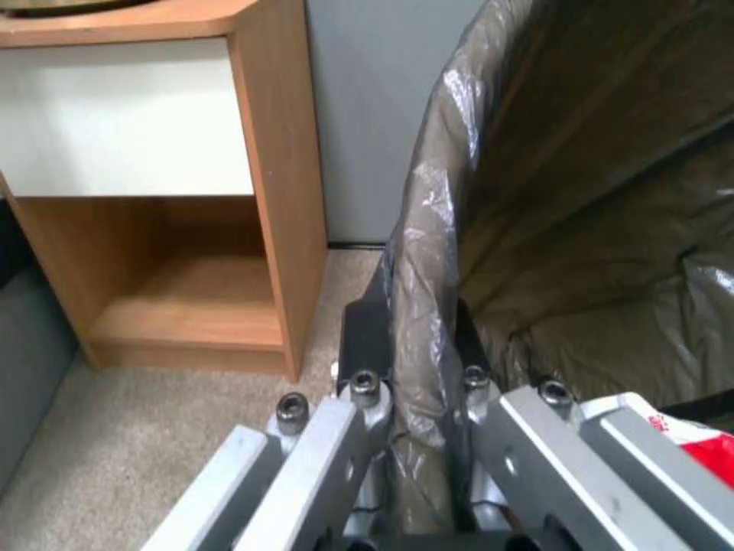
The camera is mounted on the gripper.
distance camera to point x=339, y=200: 87.7 cm
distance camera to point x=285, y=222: 59.0 cm
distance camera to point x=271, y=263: 55.6 cm
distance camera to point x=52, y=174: 51.5 cm
